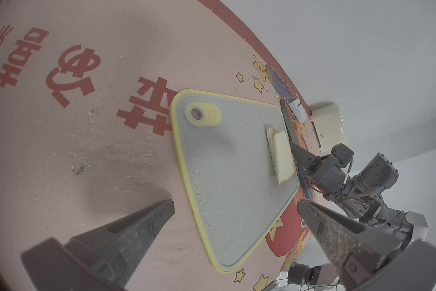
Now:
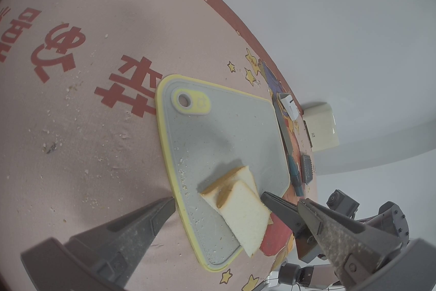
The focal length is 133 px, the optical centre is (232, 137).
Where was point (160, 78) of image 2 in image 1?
[174, 95]
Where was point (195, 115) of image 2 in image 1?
[207, 127]
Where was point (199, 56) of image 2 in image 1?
[210, 70]
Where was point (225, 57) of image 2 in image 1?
[233, 68]
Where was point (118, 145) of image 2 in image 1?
[144, 163]
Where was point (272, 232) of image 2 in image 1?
[282, 233]
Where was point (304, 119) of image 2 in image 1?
[312, 120]
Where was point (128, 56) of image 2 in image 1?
[144, 78]
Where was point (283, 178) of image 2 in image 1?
[292, 182]
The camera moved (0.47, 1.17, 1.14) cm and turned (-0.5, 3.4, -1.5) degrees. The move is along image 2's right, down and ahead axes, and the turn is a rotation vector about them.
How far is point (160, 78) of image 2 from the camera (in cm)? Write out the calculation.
Match in image 1: (174, 95)
Lens distortion: too large to triangulate
Depth ≈ 10.5 cm
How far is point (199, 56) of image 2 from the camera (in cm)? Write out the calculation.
Match in image 1: (210, 70)
Lens distortion: too large to triangulate
Depth ≈ 15.0 cm
